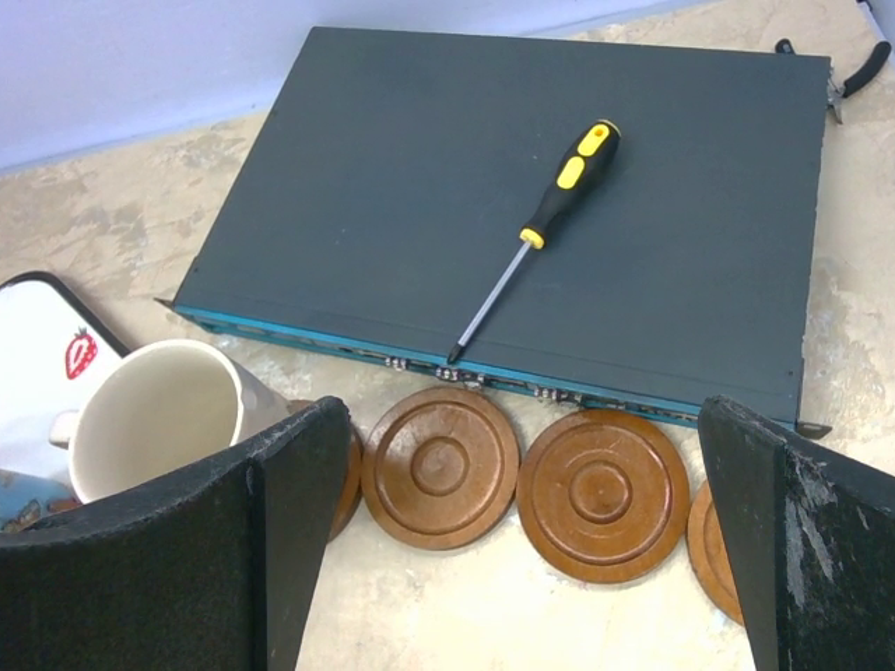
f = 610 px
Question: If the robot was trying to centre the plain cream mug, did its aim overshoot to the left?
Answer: no

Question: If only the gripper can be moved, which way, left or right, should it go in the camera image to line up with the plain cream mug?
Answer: left

